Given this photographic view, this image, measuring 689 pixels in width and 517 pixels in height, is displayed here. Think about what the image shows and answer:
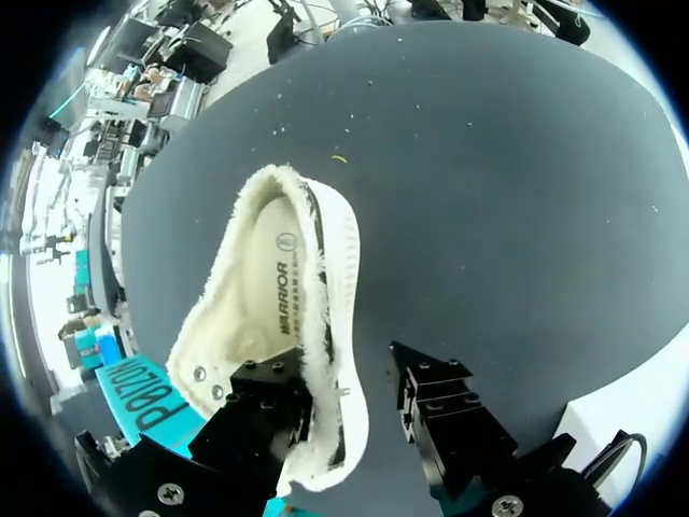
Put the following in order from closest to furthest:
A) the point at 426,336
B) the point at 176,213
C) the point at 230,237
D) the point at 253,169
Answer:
1. the point at 230,237
2. the point at 426,336
3. the point at 253,169
4. the point at 176,213

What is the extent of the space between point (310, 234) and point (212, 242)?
16.1 cm

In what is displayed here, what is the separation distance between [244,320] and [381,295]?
88mm

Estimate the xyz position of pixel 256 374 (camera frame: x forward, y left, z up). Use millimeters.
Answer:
(77, 37, -43)

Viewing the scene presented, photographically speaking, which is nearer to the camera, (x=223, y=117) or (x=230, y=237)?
(x=230, y=237)

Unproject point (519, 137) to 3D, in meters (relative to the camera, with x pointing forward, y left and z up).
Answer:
(0.108, -0.119, 0.090)

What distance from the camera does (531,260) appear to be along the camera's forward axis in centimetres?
11.5

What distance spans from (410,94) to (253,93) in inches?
6.55

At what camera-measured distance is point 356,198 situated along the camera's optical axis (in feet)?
0.495

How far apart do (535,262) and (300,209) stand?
5.82 inches

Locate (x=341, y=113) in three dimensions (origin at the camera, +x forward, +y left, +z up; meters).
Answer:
(0.149, 0.006, 0.118)

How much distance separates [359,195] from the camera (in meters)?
0.150

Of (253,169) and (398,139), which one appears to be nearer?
(398,139)

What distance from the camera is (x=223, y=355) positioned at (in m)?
0.106

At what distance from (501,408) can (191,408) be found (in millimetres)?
346

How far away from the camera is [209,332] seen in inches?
4.06

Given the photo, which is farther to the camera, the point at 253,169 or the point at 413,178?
the point at 253,169

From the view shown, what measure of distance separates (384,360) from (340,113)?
0.620ft

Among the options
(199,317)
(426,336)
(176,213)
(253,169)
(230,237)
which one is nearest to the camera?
(199,317)

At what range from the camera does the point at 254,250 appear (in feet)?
0.410

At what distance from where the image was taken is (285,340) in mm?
121

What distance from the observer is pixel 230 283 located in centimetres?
11.7

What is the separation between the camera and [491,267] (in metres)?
0.125
